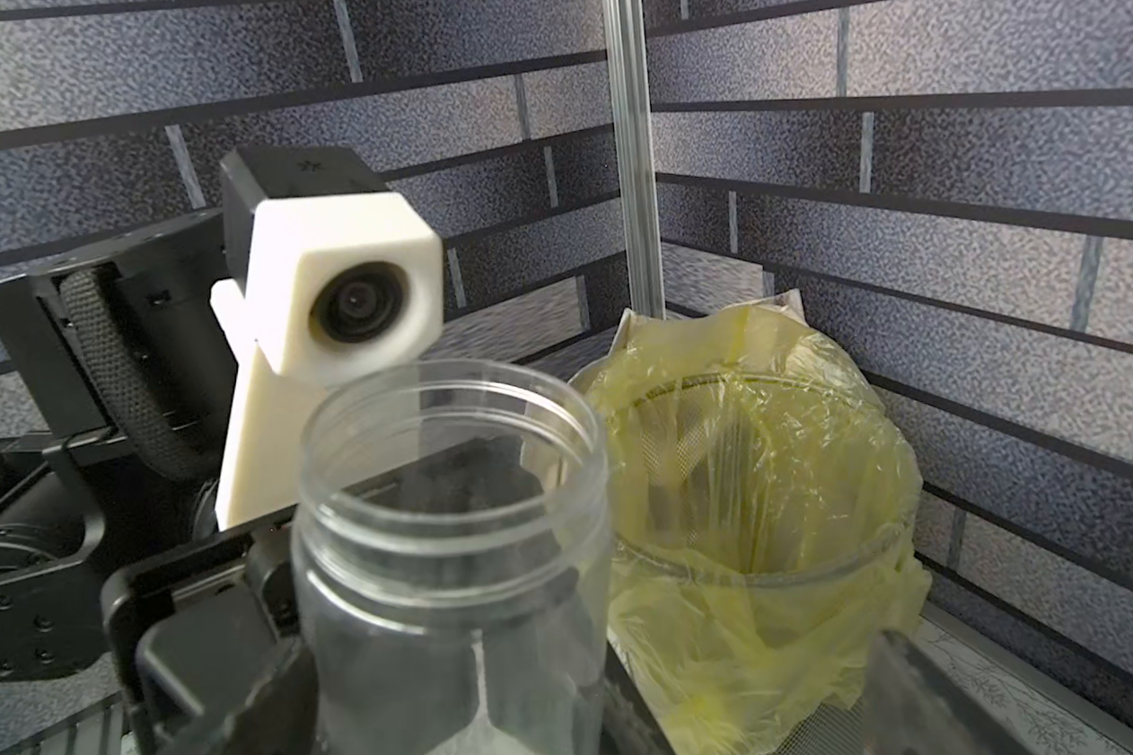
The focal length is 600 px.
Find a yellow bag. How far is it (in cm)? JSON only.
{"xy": [763, 463], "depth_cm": 54.3}
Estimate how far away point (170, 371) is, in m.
0.19
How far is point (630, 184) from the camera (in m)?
0.83
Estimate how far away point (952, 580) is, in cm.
62.8
